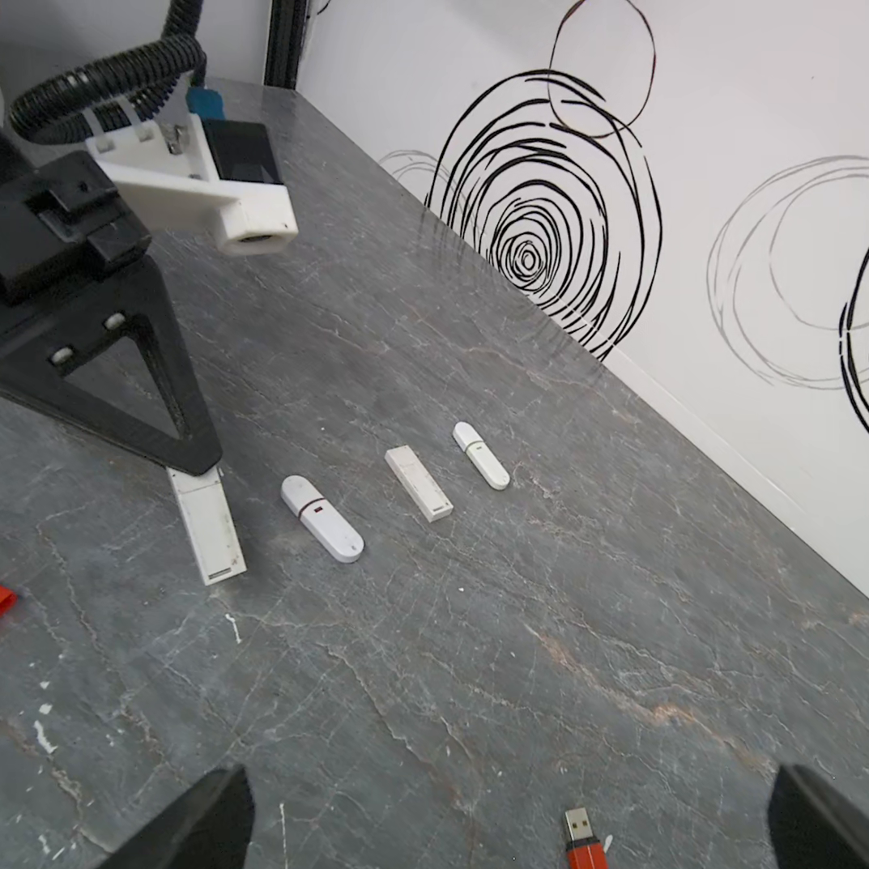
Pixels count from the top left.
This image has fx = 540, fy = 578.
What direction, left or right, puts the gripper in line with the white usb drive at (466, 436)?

I'm going with left.

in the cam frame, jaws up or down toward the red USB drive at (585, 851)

Camera frame says down.

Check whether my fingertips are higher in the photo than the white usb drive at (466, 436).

No.

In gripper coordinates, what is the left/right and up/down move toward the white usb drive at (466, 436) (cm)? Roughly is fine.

It's 4 cm to the left and 7 cm down.

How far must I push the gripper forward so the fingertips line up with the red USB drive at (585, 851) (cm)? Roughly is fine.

The red USB drive at (585, 851): 9 cm.

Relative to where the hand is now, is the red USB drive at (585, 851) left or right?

I'd say right.

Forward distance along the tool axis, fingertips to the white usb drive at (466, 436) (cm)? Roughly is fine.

Approximately 32 cm.

